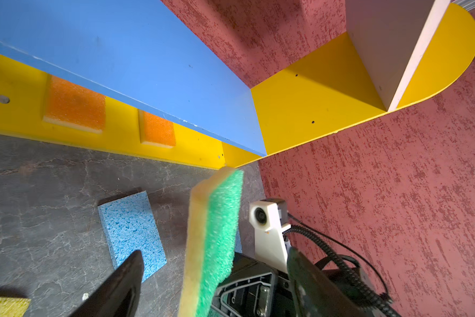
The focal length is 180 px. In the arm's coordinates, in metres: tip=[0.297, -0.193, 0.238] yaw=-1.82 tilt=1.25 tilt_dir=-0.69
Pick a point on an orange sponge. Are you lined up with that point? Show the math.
Orange sponge: pixel (75, 105)
Where the gripper would land, going straight down: (61, 271)
Offset right in the picture: about -0.062 m, ignoring height (the point only appears right of the landing spot because of the viewpoint)
Offset up in the picture: about 0.181 m
Picture right, in the arm's axes = (cos(yaw), sin(yaw)) = (cos(-1.82), sin(-1.82)) = (-0.247, -0.969)
Picture up, in the arm's axes = (-sin(yaw), cos(yaw)) = (0.969, -0.247)
Move = offset right * picture right + offset up * picture up = -0.062 * (-0.247, -0.969) + 0.181 * (0.969, -0.247) = (0.191, 0.015) m
New position = tip + move = (0.297, -0.193) + (0.191, 0.015) = (0.488, -0.178) m
Distance to move = sqrt(0.191^2 + 0.015^2) = 0.192 m
Lined up (within 0.02 m)? 0.192 >= 0.02, so no
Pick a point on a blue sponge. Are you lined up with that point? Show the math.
Blue sponge: pixel (128, 223)
Where the gripper would land, going straight down: (61, 271)
Offset right in the picture: about 0.061 m
Offset up in the picture: about 0.060 m
Picture right, in the arm's axes = (cos(yaw), sin(yaw)) = (cos(-1.82), sin(-1.82)) = (-0.247, -0.969)
Picture up, in the arm's axes = (-sin(yaw), cos(yaw)) = (0.969, -0.247)
Move = offset right * picture right + offset up * picture up = 0.061 * (-0.247, -0.969) + 0.060 * (0.969, -0.247) = (0.043, -0.074) m
New position = tip + move = (0.297, -0.193) + (0.043, -0.074) = (0.340, -0.267) m
Distance to move = sqrt(0.043^2 + (-0.074)^2) = 0.086 m
Lined up (within 0.02 m)? 0.086 >= 0.02, so no
